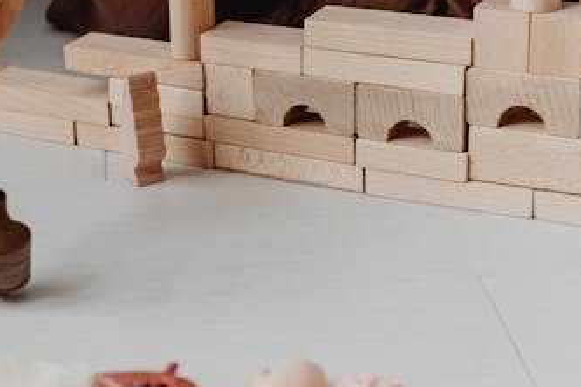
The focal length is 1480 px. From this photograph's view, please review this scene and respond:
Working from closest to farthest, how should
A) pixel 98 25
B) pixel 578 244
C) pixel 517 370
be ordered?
pixel 517 370, pixel 578 244, pixel 98 25

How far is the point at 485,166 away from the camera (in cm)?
105

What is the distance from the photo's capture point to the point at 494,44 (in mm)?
1016

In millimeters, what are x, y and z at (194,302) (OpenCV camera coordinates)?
(-61, 70, 941)

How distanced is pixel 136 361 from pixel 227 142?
305 mm

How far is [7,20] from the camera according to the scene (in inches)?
37.6

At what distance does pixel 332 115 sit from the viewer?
3.57 ft

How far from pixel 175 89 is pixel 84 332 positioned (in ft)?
0.97

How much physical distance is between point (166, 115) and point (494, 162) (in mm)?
267

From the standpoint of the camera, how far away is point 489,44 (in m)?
1.02

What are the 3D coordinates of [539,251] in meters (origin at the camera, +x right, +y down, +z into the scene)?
(0.17, 0.04, 1.00)

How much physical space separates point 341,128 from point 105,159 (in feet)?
0.66

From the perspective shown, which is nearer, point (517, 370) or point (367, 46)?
point (517, 370)

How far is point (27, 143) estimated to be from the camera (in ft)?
3.94

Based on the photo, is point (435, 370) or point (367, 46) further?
point (367, 46)

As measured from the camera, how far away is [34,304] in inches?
36.9

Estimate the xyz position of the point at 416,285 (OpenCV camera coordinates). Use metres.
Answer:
(0.08, 0.06, 0.96)

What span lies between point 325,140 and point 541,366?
0.99 feet

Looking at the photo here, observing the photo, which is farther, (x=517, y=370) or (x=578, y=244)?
(x=578, y=244)

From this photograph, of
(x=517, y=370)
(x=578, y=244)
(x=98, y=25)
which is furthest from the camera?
(x=98, y=25)

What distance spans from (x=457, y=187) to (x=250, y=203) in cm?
15

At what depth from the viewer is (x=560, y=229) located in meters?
1.03

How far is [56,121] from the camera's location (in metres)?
1.19
